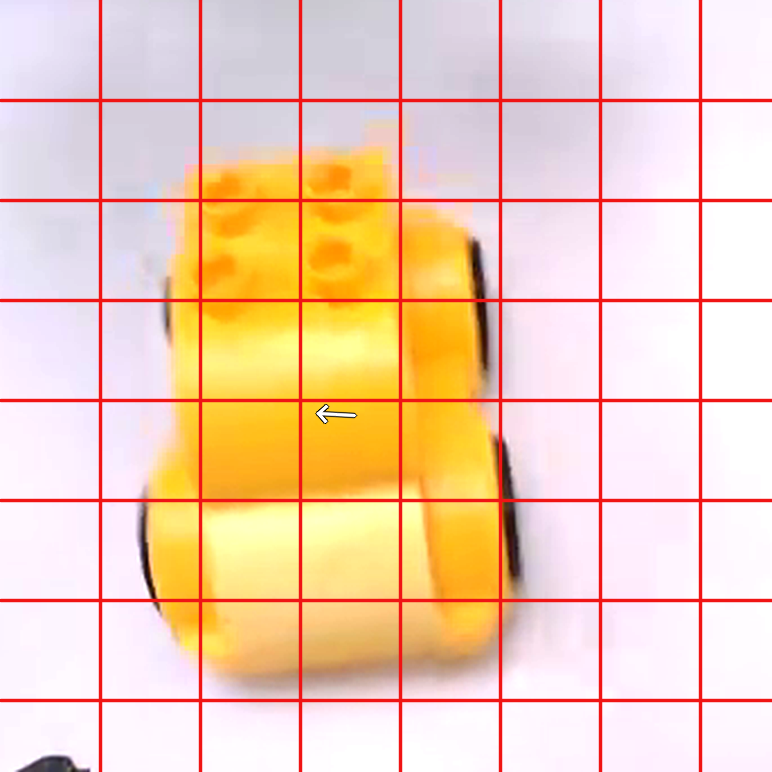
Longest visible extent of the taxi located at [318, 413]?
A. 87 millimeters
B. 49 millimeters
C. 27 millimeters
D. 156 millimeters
A
